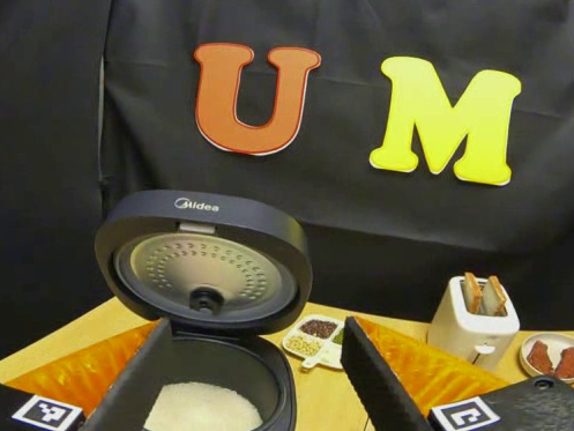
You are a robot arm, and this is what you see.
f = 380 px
Q: How far back from the lens is the orange mat at (424,372)?
A: About 10.5 centimeters
Q: Depth order question: does the surface at (89,374) come after the surface at (442,22) going away from the camera? (yes/no)
A: No
Q: In this image, which is closer: the surface at (303,355) or the surface at (270,233)?
A: The surface at (270,233)
Q: Need depth of the surface at (191,337) from the camera.
A: About 42.6 centimeters
Q: Tell me if the surface at (297,361) is beyond 30 centimeters from the camera. (yes/no)
A: Yes
Q: Given 51 centimeters, is the surface at (221,304) nearer the camera than that? (yes/no)
A: Yes
